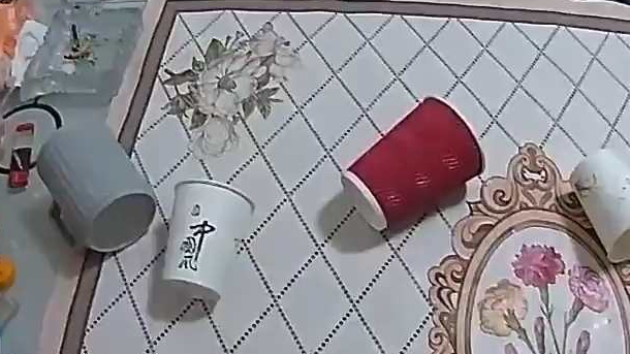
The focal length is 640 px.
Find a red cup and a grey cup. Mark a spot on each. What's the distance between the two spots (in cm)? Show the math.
Red cup: pixel (431, 155), depth ≈ 53.8 cm
Grey cup: pixel (103, 197), depth ≈ 52.3 cm
Difference across the image ≈ 28.3 cm
Depth difference = 53.8 − 52.3 = 1.5 cm
Distance = √(difference across the image² + depth difference²) = √(28.3² + 1.5²) = 28.3 cm
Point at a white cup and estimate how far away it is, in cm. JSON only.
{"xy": [626, 211], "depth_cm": 50.4}
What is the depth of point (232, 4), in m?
0.769
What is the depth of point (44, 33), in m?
0.725
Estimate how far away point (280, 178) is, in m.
0.617
